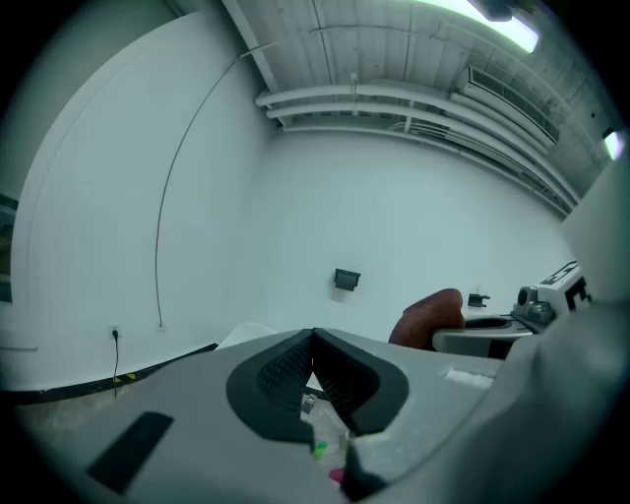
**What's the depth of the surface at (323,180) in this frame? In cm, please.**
128.2

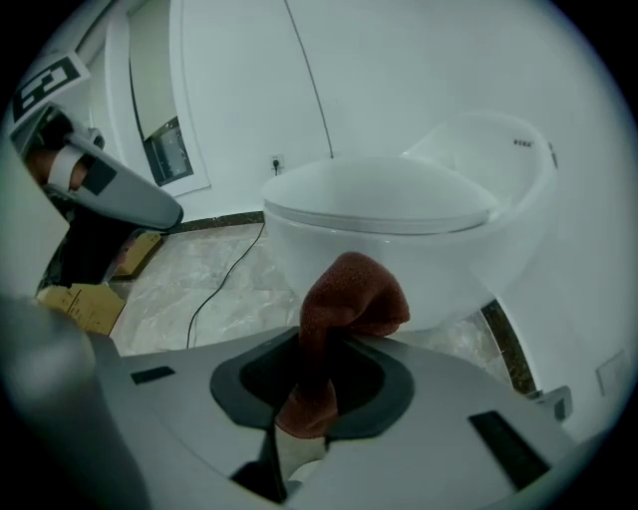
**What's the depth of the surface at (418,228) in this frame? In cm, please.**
15.3

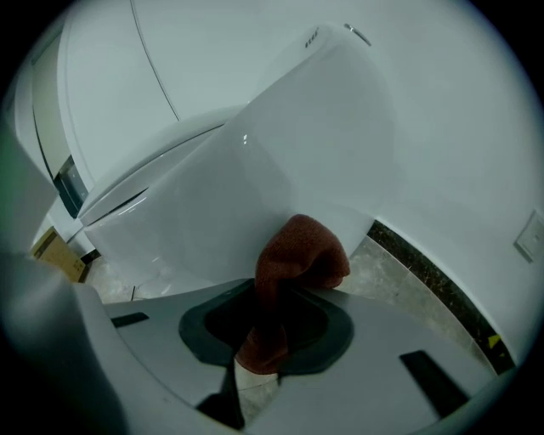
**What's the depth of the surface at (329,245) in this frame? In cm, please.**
9.0

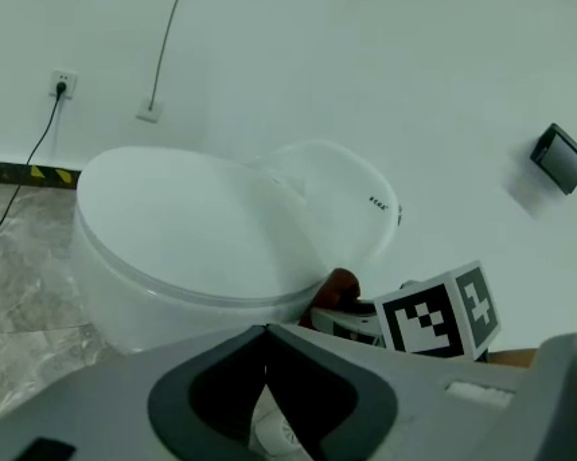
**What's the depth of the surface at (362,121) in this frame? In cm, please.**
75.8

